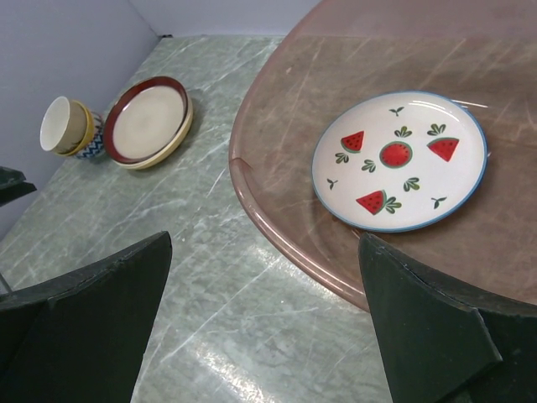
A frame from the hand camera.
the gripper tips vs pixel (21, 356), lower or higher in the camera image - higher
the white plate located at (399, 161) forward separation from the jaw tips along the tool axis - 22.1 centimetres
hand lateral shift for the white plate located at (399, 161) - right 16.0 centimetres
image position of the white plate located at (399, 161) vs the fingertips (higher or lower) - higher
